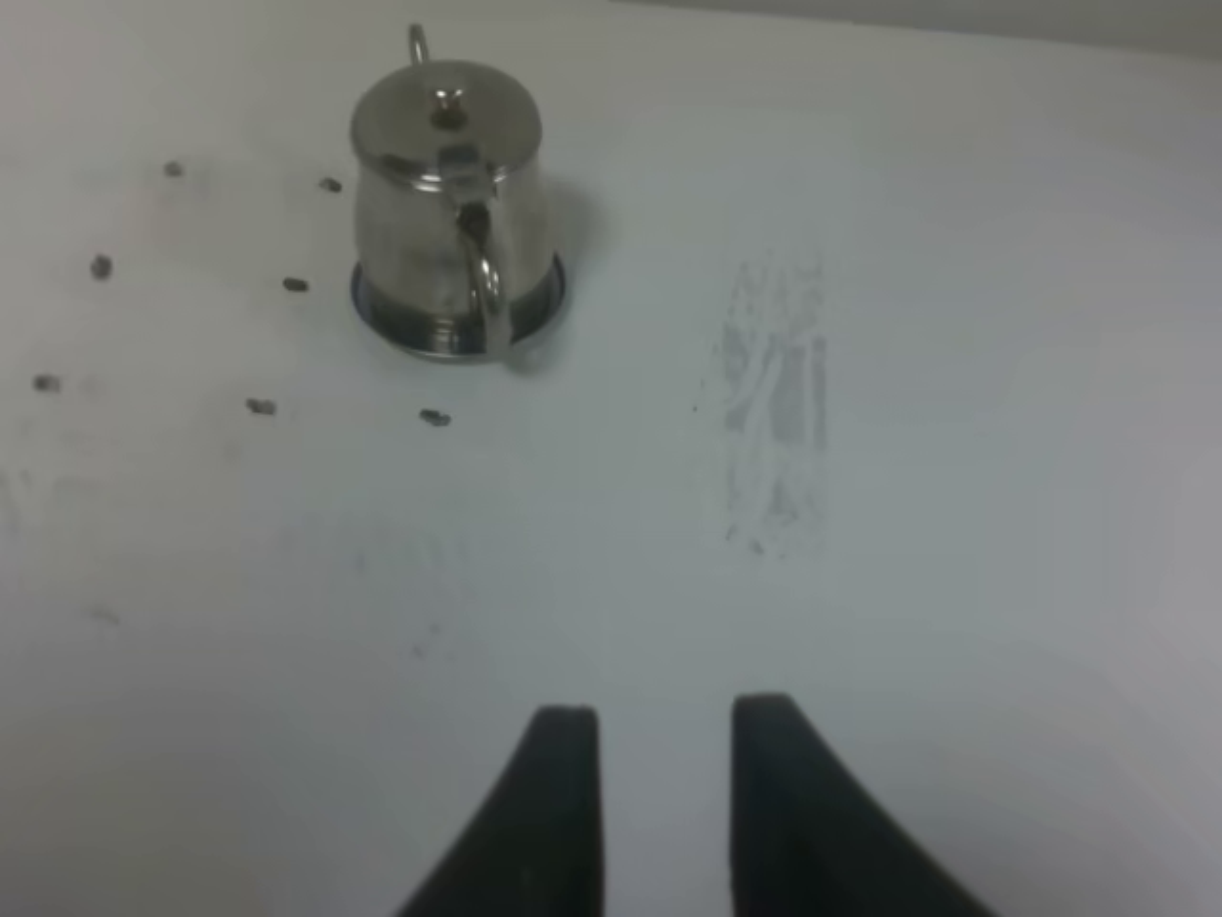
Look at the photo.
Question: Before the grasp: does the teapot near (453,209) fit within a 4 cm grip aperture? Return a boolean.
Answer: False

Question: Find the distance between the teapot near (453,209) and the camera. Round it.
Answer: 43 cm

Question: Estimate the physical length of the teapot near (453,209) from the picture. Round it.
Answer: 12 cm

